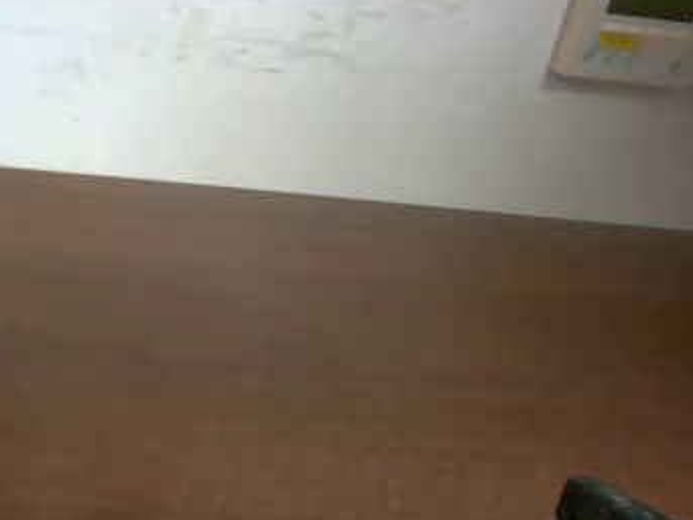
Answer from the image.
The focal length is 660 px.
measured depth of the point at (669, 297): 23.5in.
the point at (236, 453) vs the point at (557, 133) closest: The point at (236, 453).
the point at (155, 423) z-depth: 13.2in.
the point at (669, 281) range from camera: 24.7in.
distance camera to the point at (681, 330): 21.6in.
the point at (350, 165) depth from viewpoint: 25.0in.
